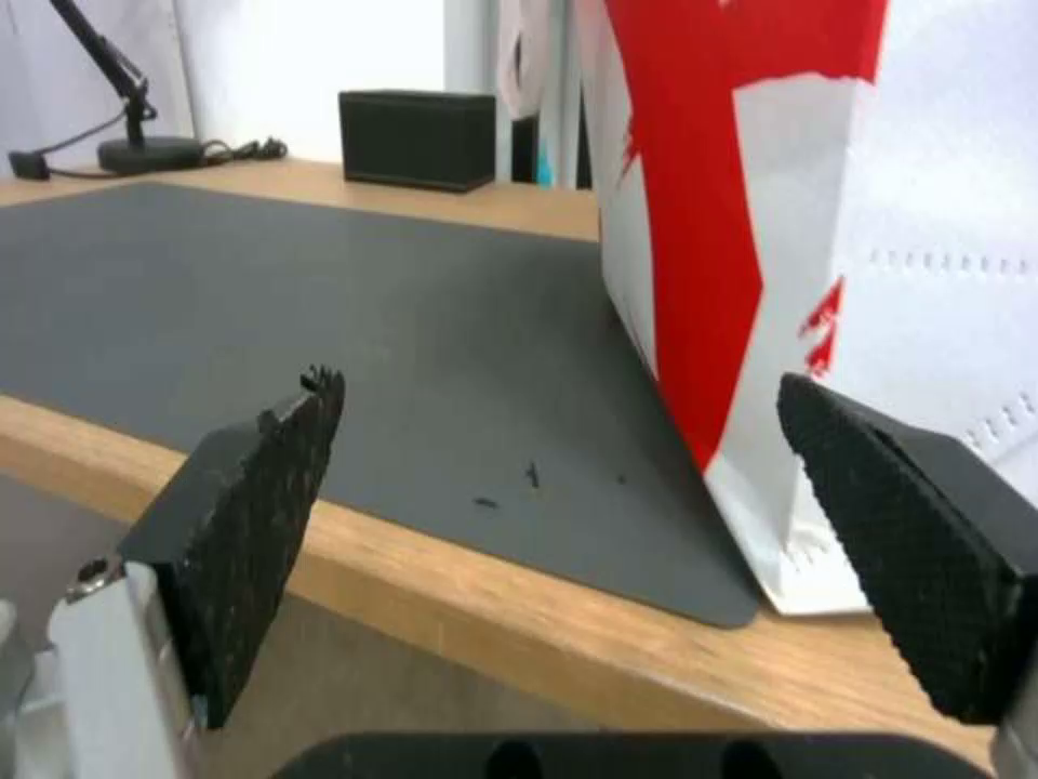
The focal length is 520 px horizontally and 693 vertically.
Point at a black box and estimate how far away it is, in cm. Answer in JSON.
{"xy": [406, 139], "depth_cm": 73.7}
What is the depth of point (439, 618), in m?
0.208
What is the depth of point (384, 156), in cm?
75.6
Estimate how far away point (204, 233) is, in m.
0.568
